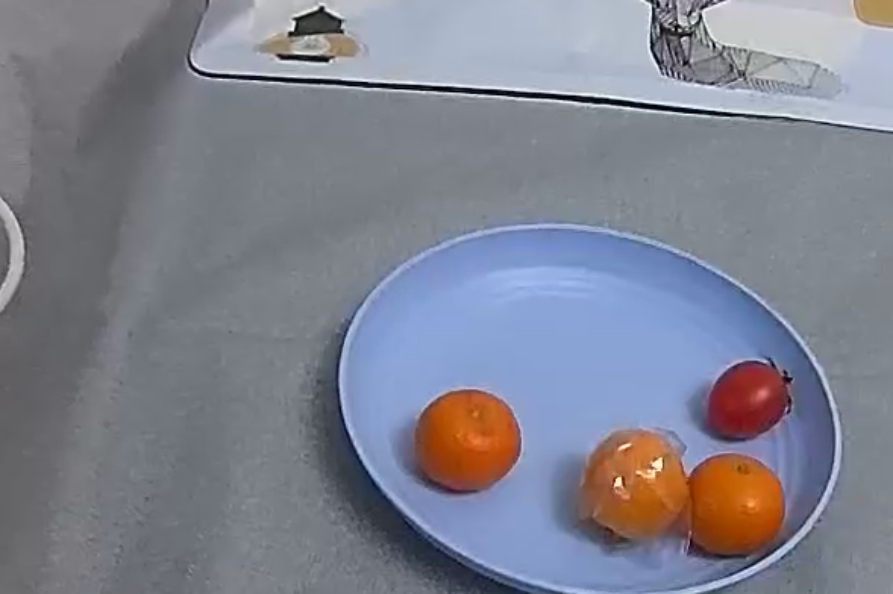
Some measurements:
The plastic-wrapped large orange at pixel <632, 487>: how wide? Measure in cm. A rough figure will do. 4
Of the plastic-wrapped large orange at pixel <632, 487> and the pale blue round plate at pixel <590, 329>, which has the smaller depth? plastic-wrapped large orange
